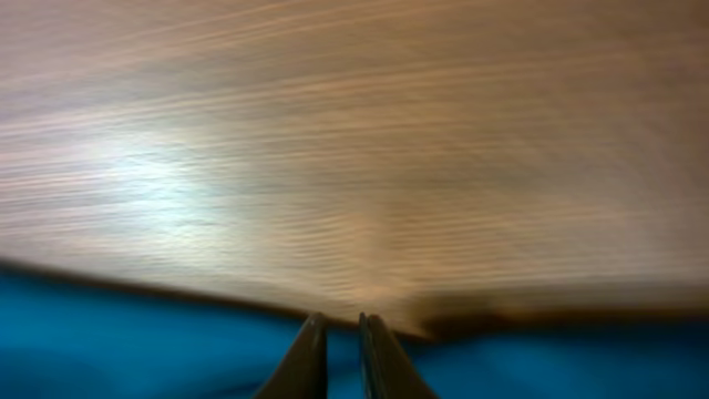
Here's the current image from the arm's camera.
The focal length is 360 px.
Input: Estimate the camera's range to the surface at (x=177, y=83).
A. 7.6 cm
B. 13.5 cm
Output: B
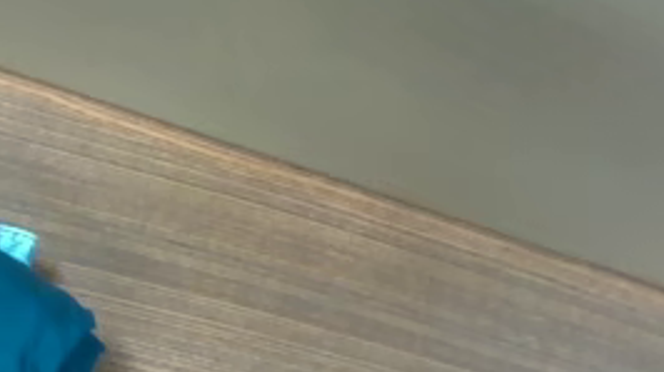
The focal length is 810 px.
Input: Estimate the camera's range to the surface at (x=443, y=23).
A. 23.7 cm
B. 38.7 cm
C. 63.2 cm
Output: B
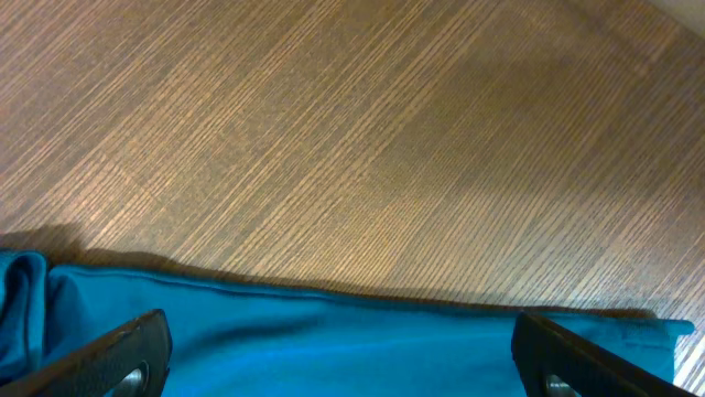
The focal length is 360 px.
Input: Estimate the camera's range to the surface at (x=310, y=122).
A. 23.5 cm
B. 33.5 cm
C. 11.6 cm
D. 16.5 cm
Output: A
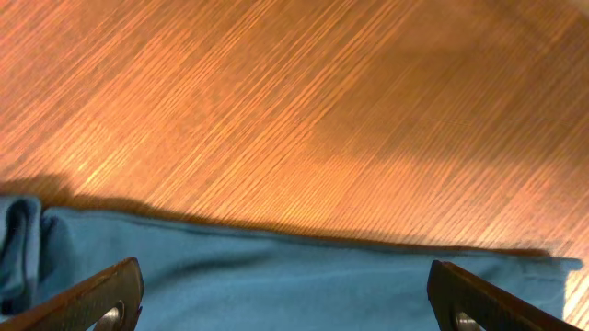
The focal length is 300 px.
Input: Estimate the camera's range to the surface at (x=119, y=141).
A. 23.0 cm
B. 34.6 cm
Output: A
